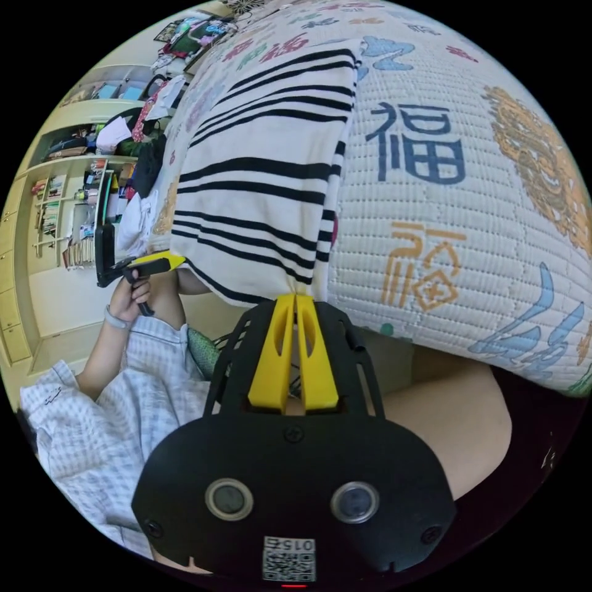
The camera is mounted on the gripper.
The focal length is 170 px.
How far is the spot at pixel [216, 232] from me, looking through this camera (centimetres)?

18.4 cm

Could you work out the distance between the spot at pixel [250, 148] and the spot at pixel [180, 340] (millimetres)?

358 mm

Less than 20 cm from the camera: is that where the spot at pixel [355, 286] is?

yes

